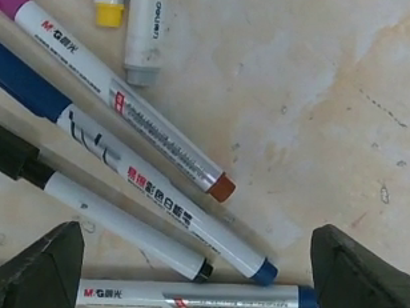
(1) What is the depth value of the blue cap at (17, 76)? Use a full sentence.
Solution: The blue cap at (17, 76) has a depth from the camera of 188 mm.
(2) Can you measure the blue cap at (17, 76) to the black cap at (4, 149)? Use a full sentence.
Solution: The real-world distance between the blue cap at (17, 76) and the black cap at (4, 149) is approximately 27 mm.
(3) What's the z-distance of the spot at (300, 272) from the camera? Use a full sentence.
Solution: The spot at (300, 272) is at a depth of 202 mm.
(4) Need depth of the black cap at (4, 149) from the camera. Use a full sentence.
Solution: The z-distance from the camera to the black cap at (4, 149) is 191 mm.
